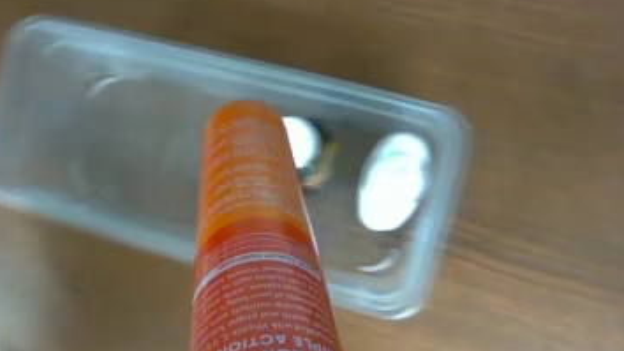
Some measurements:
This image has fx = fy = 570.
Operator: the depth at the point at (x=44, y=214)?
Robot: ~48.7 cm
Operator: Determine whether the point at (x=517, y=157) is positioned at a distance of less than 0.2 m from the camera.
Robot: No
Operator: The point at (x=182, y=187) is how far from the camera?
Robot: ~47.1 cm
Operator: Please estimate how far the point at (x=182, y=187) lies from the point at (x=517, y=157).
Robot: ~26.4 cm
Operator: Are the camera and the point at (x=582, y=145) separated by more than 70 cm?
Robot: No
